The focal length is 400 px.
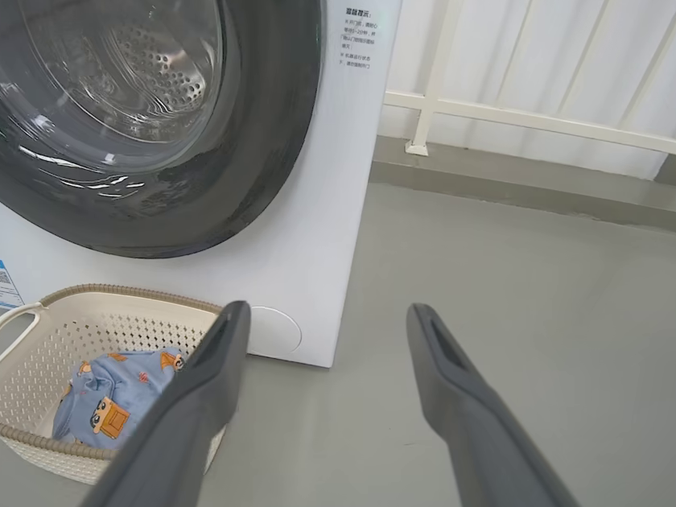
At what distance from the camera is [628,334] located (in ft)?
2.641

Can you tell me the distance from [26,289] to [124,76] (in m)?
0.375

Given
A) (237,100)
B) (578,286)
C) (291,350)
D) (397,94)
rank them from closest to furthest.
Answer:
(237,100) → (291,350) → (578,286) → (397,94)

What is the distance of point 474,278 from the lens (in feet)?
2.901

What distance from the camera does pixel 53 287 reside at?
1.867ft

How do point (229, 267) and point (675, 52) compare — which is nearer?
point (229, 267)

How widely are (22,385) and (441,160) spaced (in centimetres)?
111.2

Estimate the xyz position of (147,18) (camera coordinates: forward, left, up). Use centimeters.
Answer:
(39.6, 19.7, 24.4)

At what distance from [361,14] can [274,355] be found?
0.458 metres

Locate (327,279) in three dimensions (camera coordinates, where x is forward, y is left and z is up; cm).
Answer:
(50.6, 1.5, -3.3)

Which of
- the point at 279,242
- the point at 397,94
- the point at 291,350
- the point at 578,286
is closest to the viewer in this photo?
the point at 279,242

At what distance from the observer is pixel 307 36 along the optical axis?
1.039 feet

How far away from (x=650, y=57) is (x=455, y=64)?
49.1 centimetres

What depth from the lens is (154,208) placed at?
42.6 cm

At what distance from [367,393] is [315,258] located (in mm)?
250

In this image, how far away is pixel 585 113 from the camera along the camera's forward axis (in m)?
1.151

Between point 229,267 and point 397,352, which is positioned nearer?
point 229,267

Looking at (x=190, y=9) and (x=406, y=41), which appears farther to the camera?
(x=406, y=41)

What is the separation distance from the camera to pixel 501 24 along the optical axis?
104.1 centimetres

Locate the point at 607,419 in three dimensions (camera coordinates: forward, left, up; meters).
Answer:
(0.637, -0.415, -0.257)

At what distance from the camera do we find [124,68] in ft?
1.412

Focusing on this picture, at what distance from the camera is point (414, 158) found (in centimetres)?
119.1

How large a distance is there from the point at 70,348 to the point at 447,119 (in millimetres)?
1156
